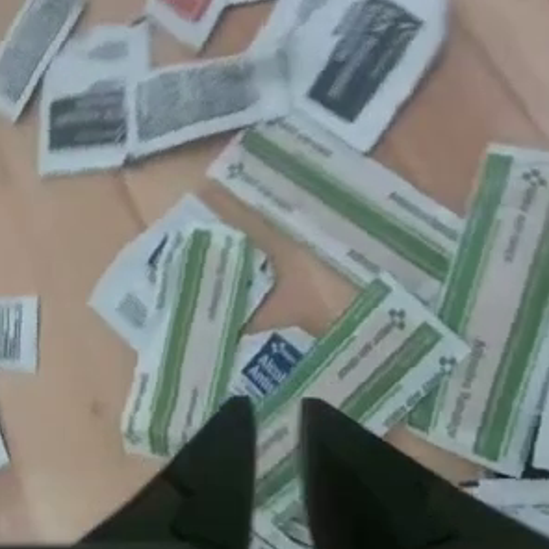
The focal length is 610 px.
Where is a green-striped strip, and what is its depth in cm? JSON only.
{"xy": [410, 243], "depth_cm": 18.2}
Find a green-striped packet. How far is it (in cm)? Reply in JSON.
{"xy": [535, 221], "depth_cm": 16.9}
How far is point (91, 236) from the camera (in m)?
0.229
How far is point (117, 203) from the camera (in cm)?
22.5
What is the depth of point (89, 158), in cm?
22.9
